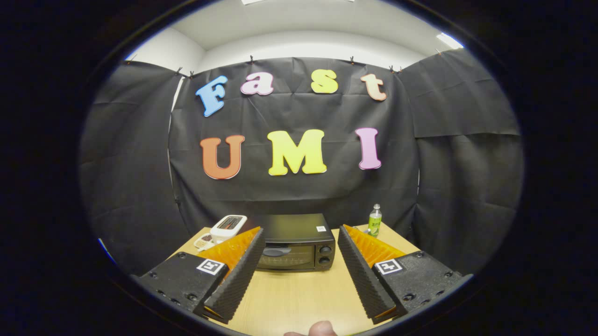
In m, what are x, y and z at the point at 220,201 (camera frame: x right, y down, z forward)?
(-0.531, 0.229, 0.847)

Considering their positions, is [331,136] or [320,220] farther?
[331,136]

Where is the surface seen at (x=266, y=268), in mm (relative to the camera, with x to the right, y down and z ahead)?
(-135, 407, 420)

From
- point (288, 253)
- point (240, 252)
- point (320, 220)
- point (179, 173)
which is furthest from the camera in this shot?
point (179, 173)

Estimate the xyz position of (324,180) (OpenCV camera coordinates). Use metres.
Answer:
(0.132, 0.070, 0.910)

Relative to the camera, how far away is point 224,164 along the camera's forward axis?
868 millimetres

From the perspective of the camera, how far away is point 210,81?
2.803ft

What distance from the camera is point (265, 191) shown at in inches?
34.80

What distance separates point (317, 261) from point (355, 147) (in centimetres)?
77.8

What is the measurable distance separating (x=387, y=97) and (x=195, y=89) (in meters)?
1.592

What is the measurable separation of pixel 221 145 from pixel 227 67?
84.2 cm

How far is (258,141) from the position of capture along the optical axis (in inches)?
35.32

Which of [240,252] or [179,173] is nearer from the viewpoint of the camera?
[240,252]

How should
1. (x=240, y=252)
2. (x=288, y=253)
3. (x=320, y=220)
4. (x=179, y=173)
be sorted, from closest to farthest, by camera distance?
(x=240, y=252), (x=288, y=253), (x=320, y=220), (x=179, y=173)

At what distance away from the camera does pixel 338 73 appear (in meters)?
0.909

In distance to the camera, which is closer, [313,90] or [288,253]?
[288,253]

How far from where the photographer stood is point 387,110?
2.908 ft

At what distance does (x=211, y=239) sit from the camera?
59.9 cm

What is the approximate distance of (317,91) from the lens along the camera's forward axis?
35.31 inches

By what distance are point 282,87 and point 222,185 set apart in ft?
2.813

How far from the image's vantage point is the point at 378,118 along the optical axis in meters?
0.898

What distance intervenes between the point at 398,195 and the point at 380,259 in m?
1.057

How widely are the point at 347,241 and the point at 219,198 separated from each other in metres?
0.945
